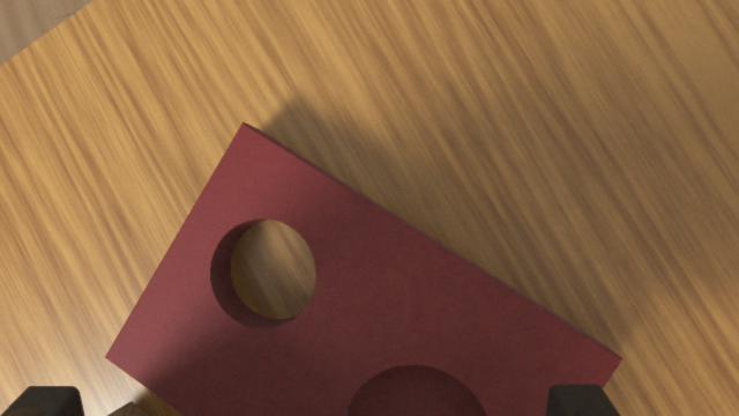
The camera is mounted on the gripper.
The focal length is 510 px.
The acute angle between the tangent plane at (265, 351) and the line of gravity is 90 degrees.
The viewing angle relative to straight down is 8 degrees.
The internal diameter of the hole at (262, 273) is 2.7 cm.
